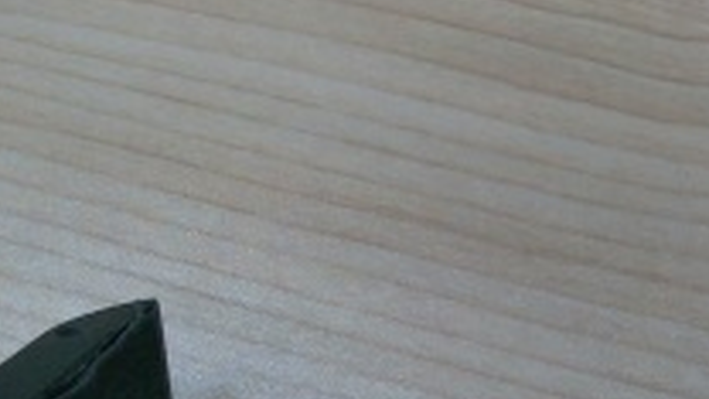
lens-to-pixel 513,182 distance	11.3 cm
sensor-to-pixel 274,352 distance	10.3 cm
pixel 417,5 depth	13.6 cm
